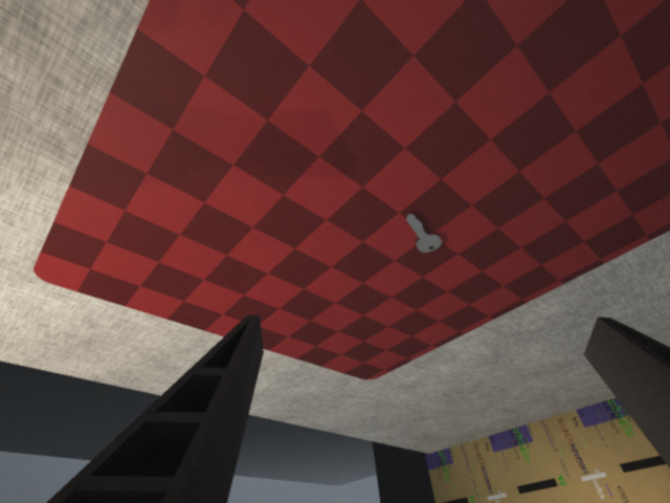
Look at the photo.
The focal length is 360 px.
Laterally, the point at (573, 326) lies away from the gripper tips by 25.1 cm right.
In the plane at right angles to the fingers, the tool must move to align with the point at (153, 85) by 12.5 cm left and 7.0 cm up.
Along where the gripper points, the separation between its tips and the key at pixel (424, 237) is 17.6 cm.
